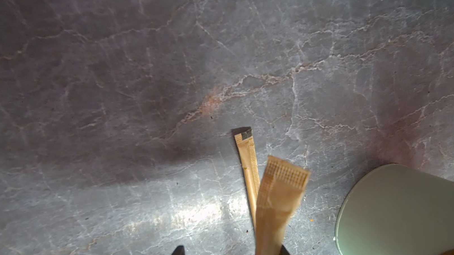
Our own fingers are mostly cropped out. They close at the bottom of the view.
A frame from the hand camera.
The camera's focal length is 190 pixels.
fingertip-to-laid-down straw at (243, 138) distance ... 0.07 meters
